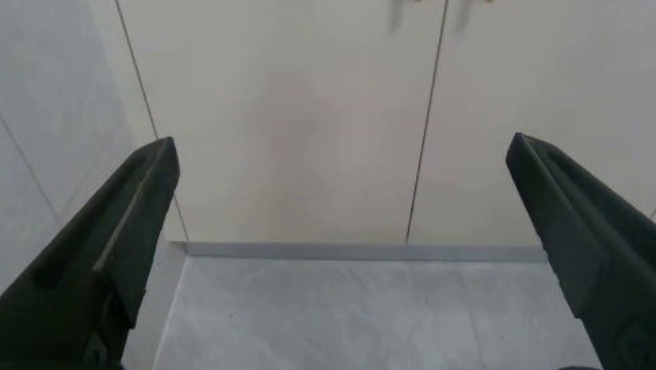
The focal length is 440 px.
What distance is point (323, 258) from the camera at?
around 0.927 metres
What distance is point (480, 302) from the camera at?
around 0.862 metres
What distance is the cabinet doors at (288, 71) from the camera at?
around 0.587 metres
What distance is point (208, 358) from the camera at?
around 0.770 metres
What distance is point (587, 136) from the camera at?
around 0.689 metres
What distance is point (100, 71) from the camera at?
around 0.535 metres
